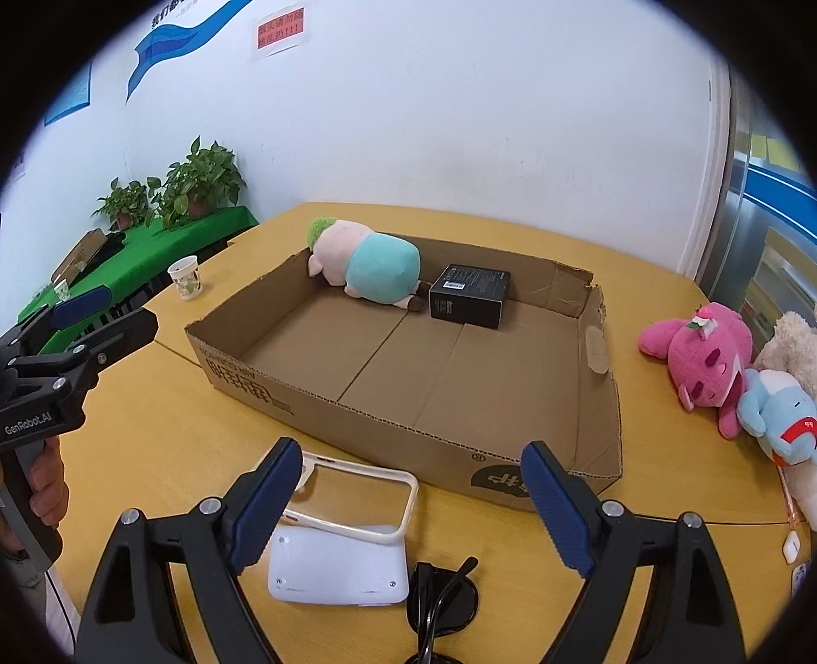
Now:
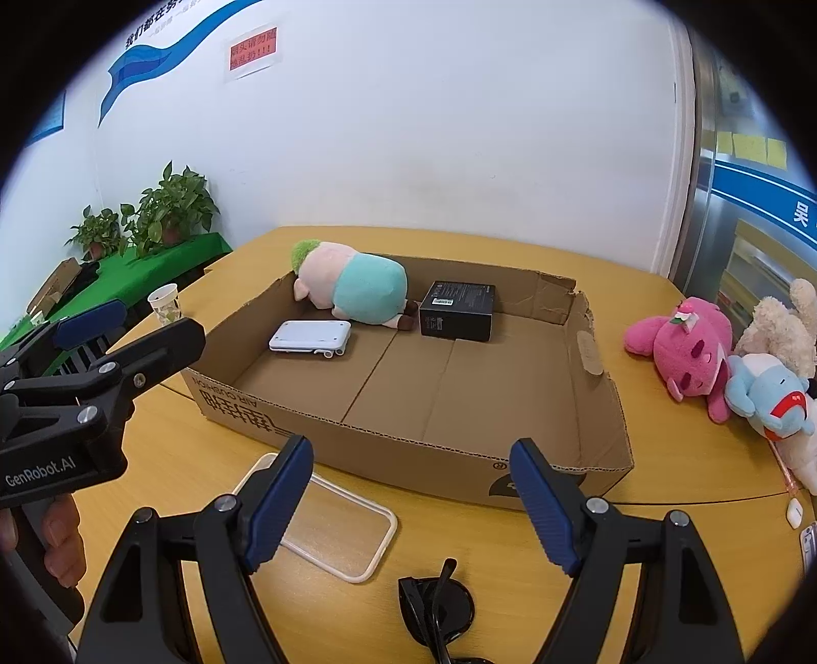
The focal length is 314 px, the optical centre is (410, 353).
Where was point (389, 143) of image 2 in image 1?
[416, 124]
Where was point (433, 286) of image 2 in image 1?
[447, 269]
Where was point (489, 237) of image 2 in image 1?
[515, 223]
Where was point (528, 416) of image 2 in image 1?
[527, 408]
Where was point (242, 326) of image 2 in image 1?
[253, 299]
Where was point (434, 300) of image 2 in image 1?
[446, 283]
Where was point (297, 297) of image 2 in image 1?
[311, 272]
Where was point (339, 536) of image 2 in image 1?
[321, 509]
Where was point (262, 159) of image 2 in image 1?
[289, 136]
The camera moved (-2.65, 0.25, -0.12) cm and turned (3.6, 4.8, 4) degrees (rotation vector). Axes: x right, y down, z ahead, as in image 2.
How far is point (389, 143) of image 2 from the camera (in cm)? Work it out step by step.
Same point in image 1: (416, 124)
Lens distortion: too large to triangulate
Estimated depth ≈ 76.6 cm
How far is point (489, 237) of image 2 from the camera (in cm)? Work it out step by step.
Same point in image 1: (515, 223)
Lens distortion: too large to triangulate
Estimated depth ≈ 87.1 cm
